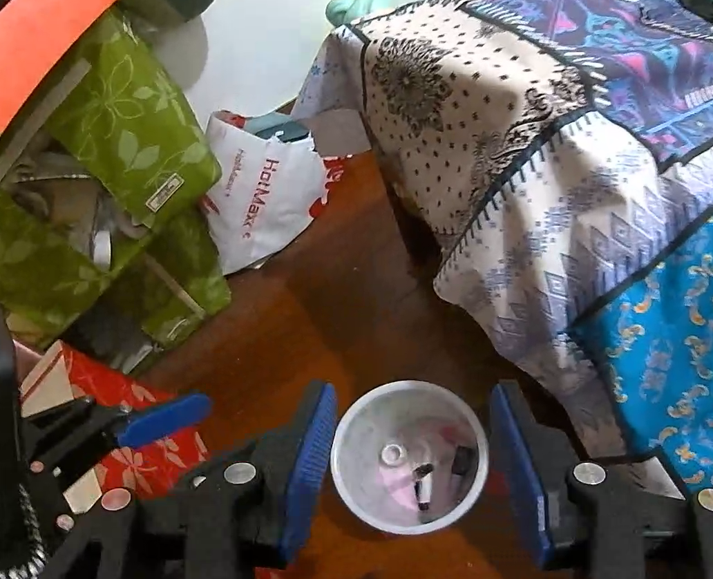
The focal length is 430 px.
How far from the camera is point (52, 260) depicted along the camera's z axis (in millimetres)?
461

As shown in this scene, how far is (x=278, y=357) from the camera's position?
752 mm

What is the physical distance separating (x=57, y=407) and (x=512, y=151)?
0.974ft

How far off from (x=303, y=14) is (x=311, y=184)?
0.41 meters

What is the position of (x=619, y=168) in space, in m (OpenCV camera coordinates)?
(0.155, -0.073, 0.212)

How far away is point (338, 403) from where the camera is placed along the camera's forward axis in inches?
26.88

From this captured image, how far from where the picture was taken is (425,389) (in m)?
0.47

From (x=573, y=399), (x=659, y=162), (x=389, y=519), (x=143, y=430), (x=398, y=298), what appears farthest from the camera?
(x=398, y=298)

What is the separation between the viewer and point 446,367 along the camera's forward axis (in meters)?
0.66

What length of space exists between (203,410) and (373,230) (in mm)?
643

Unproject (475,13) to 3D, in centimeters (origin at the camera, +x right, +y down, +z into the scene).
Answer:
(9.8, -24.6, 31.1)

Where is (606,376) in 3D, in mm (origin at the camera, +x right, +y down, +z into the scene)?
(165, 59, 245)

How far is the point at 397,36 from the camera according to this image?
32.1 centimetres

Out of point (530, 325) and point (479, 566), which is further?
point (479, 566)

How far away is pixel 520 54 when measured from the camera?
254 millimetres

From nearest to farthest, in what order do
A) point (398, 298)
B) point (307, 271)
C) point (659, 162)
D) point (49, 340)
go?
point (659, 162)
point (49, 340)
point (398, 298)
point (307, 271)

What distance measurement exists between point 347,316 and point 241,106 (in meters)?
0.57

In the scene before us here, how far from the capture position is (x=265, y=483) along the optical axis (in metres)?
0.08

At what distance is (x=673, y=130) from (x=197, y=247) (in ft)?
2.42

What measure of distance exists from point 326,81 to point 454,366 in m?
0.46

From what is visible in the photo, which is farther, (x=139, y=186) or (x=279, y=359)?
(x=279, y=359)

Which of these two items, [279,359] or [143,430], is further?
[279,359]

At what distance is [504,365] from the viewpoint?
2.066ft
